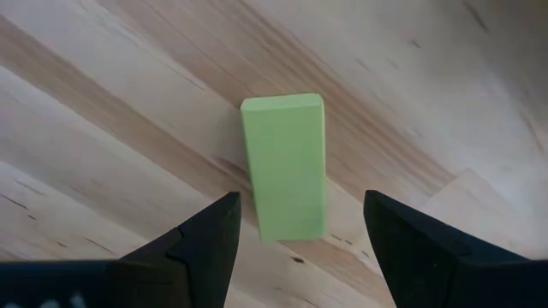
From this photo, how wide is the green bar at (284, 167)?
2.9 cm
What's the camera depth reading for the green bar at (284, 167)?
10.9 cm
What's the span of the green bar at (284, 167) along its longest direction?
6.3 cm
